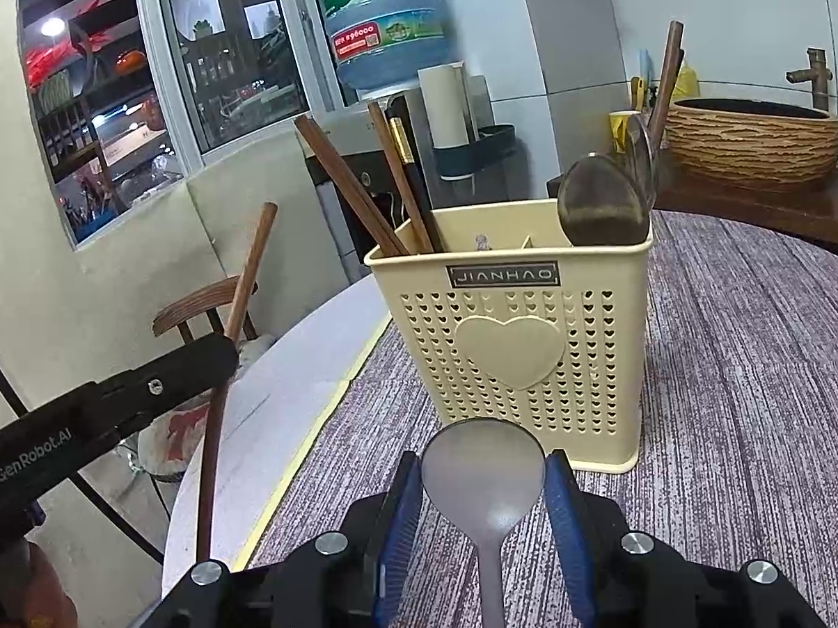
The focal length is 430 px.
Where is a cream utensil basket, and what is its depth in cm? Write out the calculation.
Location: (518, 350)
Edges: (396, 325), (644, 340)
Span in pixels = sqrt((644 - 396)**2 + (340 - 325)**2) = 248 px
True span ~ 13.1 cm
Distance from the camera = focal length * true span / span in pixels = 430 * 13.1 / 248 = 22.7 cm
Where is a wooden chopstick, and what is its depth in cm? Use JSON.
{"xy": [240, 305], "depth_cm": 15.6}
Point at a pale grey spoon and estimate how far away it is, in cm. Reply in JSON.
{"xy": [486, 482], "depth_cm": 12.6}
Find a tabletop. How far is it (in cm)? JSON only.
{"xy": [795, 462], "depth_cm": 22.2}
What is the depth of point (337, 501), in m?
0.28
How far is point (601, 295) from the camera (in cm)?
18.2
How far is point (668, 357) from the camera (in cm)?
33.2
